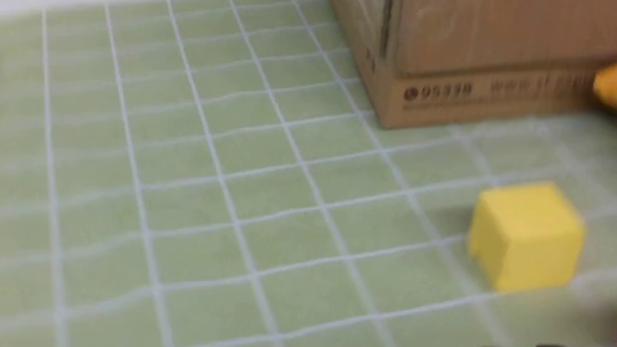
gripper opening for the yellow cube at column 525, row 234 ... 5.8 cm
